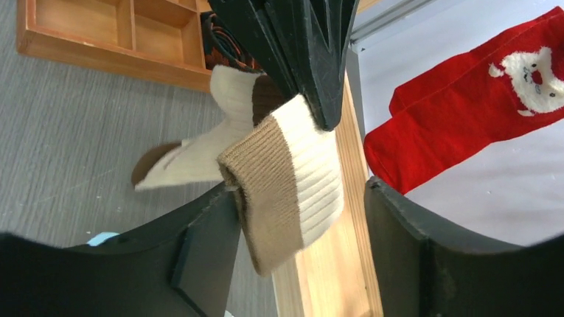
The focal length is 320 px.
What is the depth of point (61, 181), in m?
0.298
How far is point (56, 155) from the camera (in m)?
0.301
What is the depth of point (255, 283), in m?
0.429
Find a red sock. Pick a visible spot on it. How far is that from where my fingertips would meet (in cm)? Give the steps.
Where the fingertips would meet: at (302, 182), depth ≈ 14.9 cm
Red sock: at (498, 103), depth ≈ 28.3 cm
Ahead = object depth - fingertip depth = 28.3 - 14.9 = 13.4 cm
Right of the fingertips ≈ 17.2 cm
Down from the fingertips ≈ -5.4 cm
Straight-line distance = √(ahead² + right² + down²) = √(13.4² + 17.2² + (-5.4)²) = 22.5 cm
